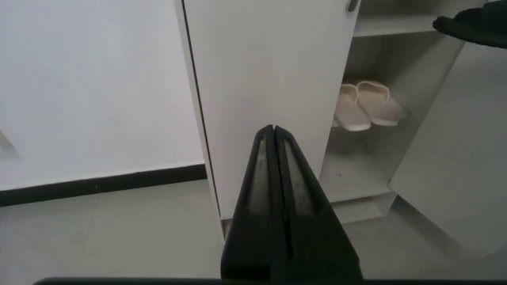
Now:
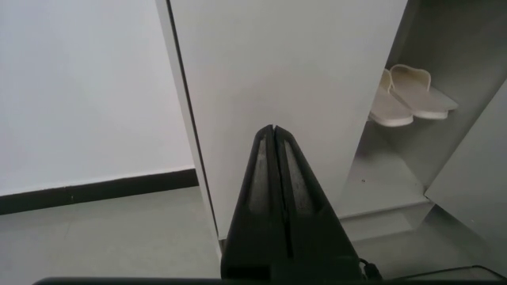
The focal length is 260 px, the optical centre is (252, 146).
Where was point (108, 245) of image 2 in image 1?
[128, 227]
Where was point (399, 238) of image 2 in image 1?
[370, 222]
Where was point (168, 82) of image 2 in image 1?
[181, 93]
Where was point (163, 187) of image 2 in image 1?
[173, 179]
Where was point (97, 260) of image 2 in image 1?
[121, 239]
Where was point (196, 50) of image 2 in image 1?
[212, 82]
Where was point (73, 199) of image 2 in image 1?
[97, 189]
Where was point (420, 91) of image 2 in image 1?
[380, 103]
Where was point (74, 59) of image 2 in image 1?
[108, 76]
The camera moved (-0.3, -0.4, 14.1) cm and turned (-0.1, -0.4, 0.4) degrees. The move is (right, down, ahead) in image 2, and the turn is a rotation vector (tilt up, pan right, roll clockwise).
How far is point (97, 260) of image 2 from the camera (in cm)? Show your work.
Match in image 1: (121, 239)
Lens distortion: small
Without the rotation = (121, 239) rotated by (0.1, 0.4, -0.4) degrees = (124, 239)
Shift in x = 124 − 97 = 27 px
Pixels from centre = 124 − 252 = -128 px
Depth = (focal length × move right − pixels from centre × move ahead) ÷ shift = (260 × (-0.3) − (-128) × 14.1) ÷ 27 = (-78 − (-1804.8)) ÷ 27 = 1726.8 ÷ 27 = 64.0 cm
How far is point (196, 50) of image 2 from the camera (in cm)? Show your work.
Match in image 1: (212, 82)
Lens distortion: small
Without the rotation = (212, 82) rotated by (0.1, 0.4, -0.4) degrees = (213, 82)
Shift in y = 82 − 50 = 32 px
Pixels from centre = 82 − 146 = -64 px
Depth = (focal length × move down − pixels from centre × move ahead) ÷ shift = (260 × (-0.4) − (-64) × 14.1) ÷ 32 = (-104 − (-902.4)) ÷ 32 = 798.4 ÷ 32 = 24.9 cm
